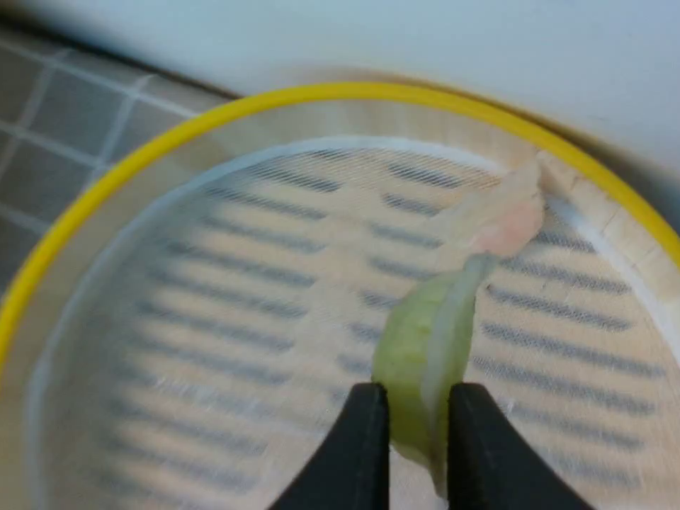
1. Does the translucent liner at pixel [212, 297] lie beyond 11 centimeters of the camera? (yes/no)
Yes.
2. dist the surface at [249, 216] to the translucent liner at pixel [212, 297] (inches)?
Roughly 1.4 inches.
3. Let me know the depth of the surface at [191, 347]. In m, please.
Roughly 0.258 meters.
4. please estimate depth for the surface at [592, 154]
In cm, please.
Roughly 21.5 centimeters.
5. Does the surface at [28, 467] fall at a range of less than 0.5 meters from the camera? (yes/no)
Yes.
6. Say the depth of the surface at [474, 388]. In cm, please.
Roughly 11.0 centimeters.
